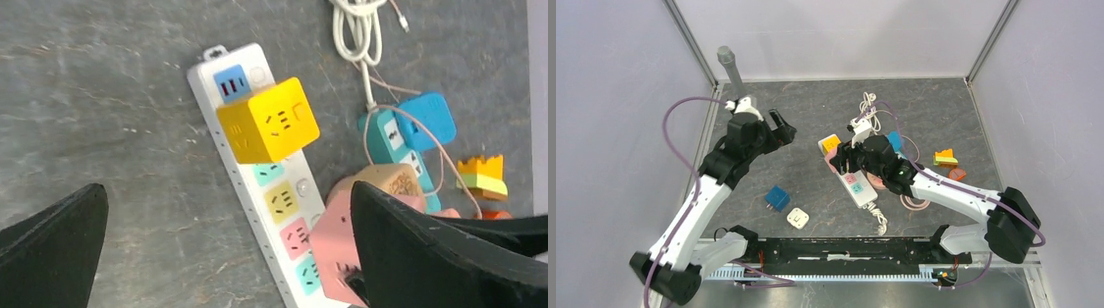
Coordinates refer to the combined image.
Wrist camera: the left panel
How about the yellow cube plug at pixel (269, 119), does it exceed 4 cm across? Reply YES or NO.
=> YES.
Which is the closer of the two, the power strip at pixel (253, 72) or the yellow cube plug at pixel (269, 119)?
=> The yellow cube plug.
